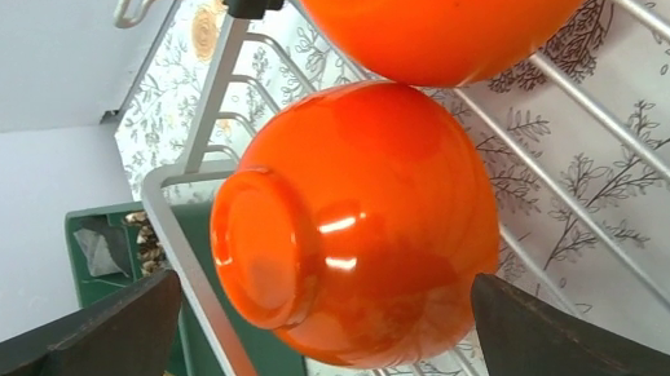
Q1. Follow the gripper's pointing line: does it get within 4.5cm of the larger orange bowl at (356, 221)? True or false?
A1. true

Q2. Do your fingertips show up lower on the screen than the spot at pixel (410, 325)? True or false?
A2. False.

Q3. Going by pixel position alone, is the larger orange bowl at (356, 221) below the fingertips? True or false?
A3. False.

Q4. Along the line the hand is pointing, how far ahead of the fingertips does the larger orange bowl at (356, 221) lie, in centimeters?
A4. Estimated 0.8cm.

